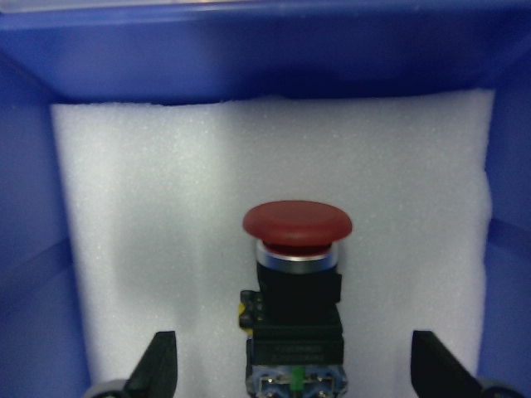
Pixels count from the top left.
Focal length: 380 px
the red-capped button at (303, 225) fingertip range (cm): 6.1
